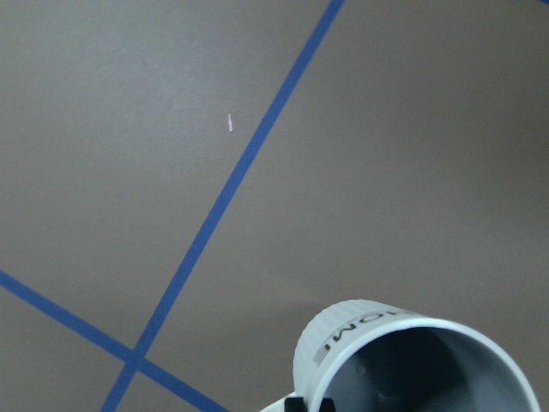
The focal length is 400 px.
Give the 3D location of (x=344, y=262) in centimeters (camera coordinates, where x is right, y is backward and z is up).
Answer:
(4.9, -28.5, -4.1)

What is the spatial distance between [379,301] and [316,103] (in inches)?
6.10

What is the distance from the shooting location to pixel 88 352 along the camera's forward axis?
0.291 metres

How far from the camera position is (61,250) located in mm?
306

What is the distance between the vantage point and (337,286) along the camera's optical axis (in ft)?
0.928

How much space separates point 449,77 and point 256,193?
0.171 metres

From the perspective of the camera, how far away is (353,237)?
0.944 feet

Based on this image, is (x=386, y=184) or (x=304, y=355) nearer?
(x=304, y=355)

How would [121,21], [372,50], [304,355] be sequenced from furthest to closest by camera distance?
[121,21], [372,50], [304,355]

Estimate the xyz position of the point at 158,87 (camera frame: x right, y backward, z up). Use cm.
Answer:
(-9.5, -32.2, 9.5)

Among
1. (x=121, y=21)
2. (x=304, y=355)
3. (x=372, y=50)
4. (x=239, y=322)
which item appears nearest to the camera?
(x=304, y=355)

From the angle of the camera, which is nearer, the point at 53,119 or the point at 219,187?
the point at 219,187

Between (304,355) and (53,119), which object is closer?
(304,355)

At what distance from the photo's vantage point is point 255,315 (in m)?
0.284

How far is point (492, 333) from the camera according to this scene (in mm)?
268

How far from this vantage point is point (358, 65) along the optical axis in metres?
0.310

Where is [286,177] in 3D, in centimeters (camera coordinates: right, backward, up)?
(0.8, -30.0, 2.1)

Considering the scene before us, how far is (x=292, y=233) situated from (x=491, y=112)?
0.565ft

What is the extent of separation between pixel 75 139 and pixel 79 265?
0.102m

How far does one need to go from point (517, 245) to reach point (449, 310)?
2.60 inches

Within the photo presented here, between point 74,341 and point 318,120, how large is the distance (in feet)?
0.809

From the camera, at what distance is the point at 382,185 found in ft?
0.959

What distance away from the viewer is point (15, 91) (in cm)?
33.3
